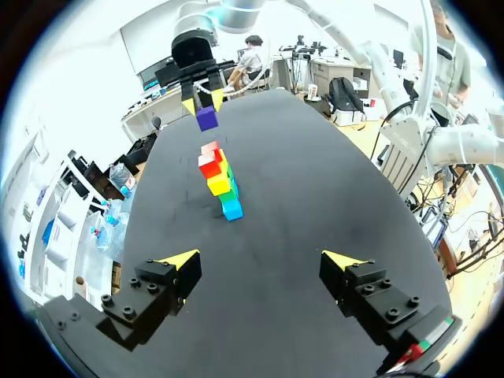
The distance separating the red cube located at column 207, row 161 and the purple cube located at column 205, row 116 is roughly 75 millimeters.
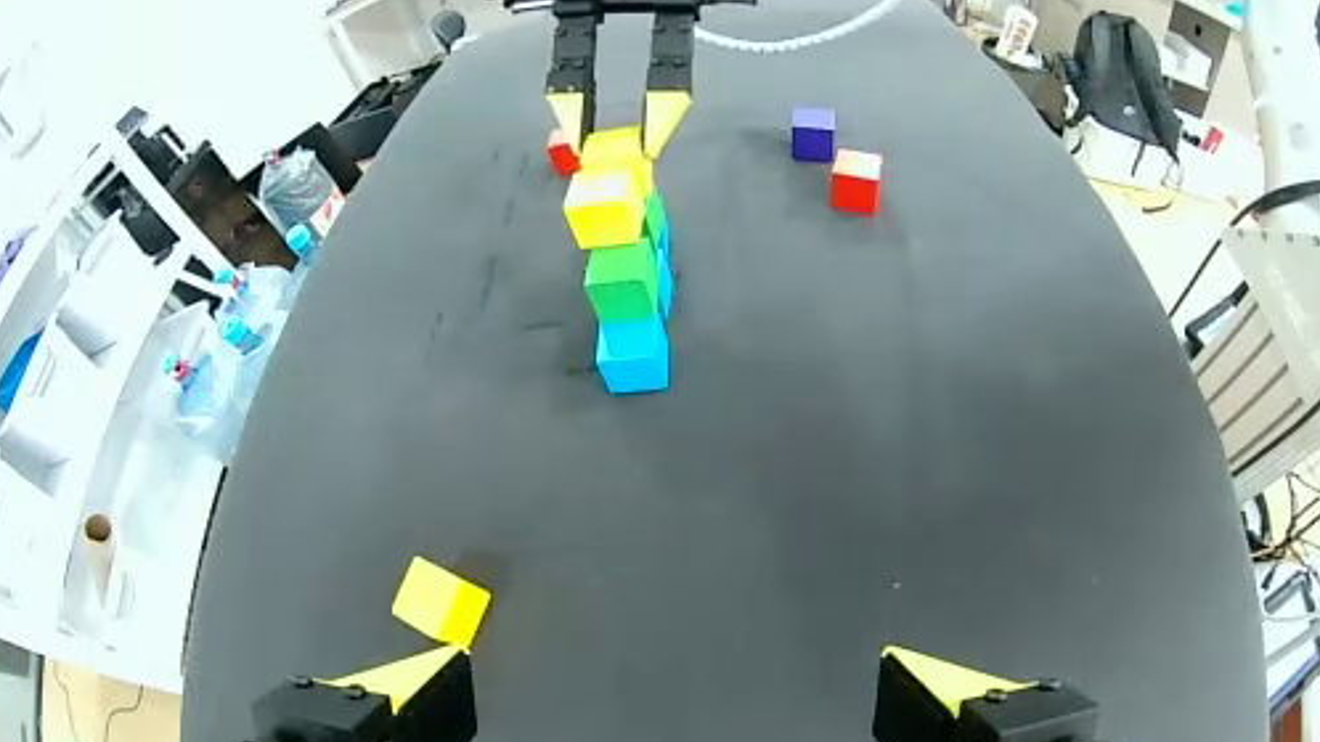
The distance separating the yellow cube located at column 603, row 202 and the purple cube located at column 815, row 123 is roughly 202 millimeters.
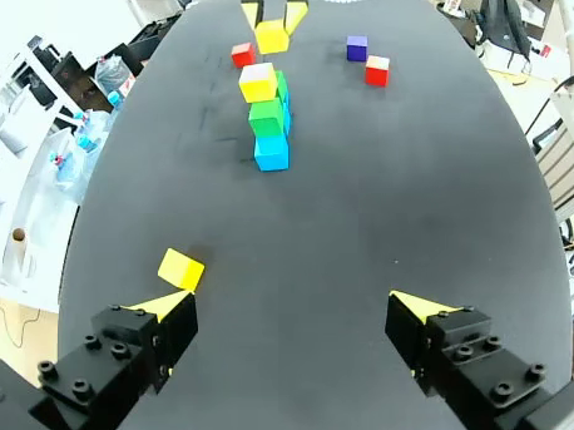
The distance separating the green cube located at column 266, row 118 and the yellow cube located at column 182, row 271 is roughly 169 millimeters.
